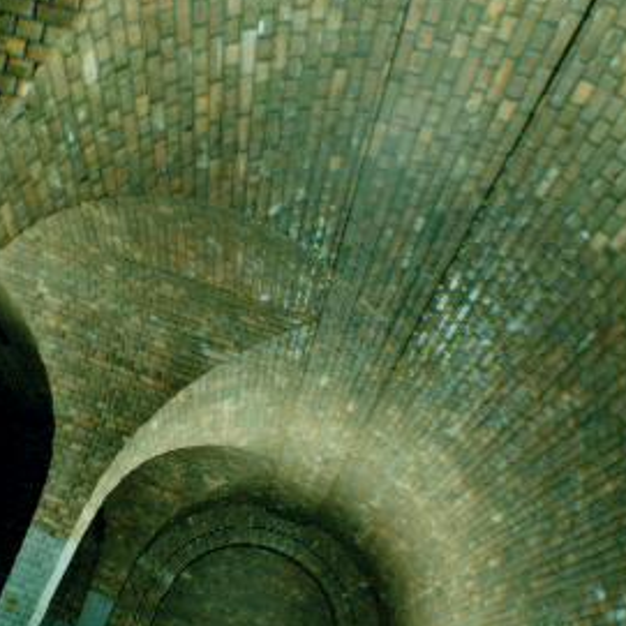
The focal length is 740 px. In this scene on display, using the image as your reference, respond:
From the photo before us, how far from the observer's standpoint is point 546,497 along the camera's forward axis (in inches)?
258

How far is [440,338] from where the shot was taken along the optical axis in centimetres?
687

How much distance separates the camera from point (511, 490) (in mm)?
7123

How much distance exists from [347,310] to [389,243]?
1.04 meters

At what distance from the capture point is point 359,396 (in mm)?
8071

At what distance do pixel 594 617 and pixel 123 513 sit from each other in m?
8.40

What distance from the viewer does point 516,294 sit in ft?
19.4

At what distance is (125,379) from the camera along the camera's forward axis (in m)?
8.08

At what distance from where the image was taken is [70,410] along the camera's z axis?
813 cm

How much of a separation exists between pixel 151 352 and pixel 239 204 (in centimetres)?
281

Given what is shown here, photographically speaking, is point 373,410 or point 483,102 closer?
point 483,102

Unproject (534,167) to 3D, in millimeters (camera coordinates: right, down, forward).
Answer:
(1283, -814, 5089)

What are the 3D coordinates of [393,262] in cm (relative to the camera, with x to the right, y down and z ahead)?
(57, -34, 607)

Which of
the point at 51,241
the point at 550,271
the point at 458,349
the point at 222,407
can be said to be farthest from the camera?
the point at 222,407

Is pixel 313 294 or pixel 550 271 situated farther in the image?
pixel 313 294

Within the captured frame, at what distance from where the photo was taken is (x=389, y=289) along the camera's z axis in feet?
20.9

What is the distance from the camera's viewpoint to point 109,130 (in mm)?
4487

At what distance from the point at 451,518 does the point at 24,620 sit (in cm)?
492

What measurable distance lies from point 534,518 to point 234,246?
357 cm

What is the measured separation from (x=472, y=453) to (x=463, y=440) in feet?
0.53

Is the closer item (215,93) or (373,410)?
(215,93)

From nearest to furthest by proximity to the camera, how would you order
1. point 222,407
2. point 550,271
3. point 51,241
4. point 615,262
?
1. point 615,262
2. point 550,271
3. point 51,241
4. point 222,407

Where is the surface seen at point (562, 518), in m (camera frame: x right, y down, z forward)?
(2.01, 1.72, 6.32)
